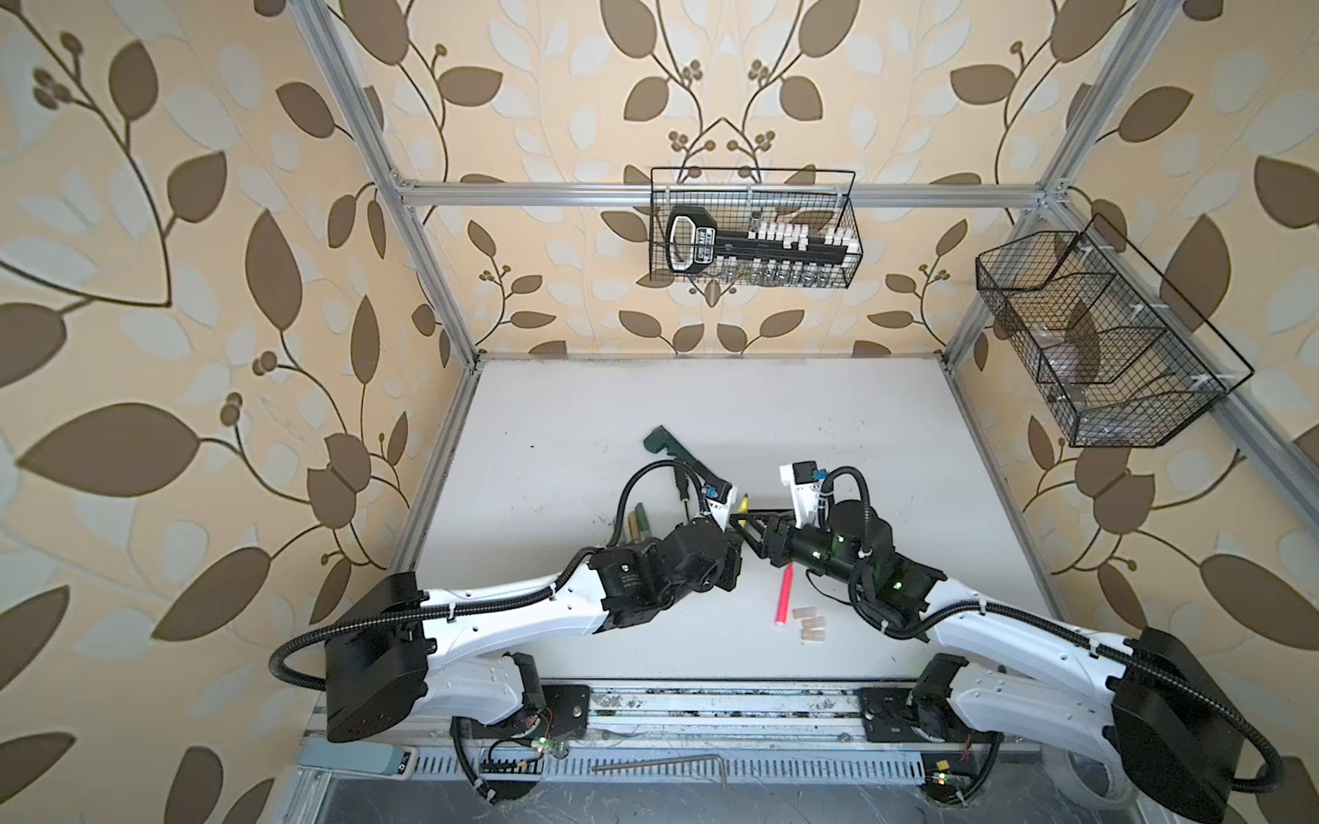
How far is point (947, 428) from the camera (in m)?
1.10
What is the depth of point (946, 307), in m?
1.15
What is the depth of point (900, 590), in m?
0.60
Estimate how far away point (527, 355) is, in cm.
126.9
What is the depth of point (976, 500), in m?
0.98
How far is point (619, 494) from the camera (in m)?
0.70
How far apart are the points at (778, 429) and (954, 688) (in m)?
0.56
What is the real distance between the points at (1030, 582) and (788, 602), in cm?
43.0
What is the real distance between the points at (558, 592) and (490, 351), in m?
0.90
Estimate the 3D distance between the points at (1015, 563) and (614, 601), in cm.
77.2
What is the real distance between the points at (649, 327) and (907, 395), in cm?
62.0
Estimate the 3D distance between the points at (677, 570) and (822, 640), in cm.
39.1
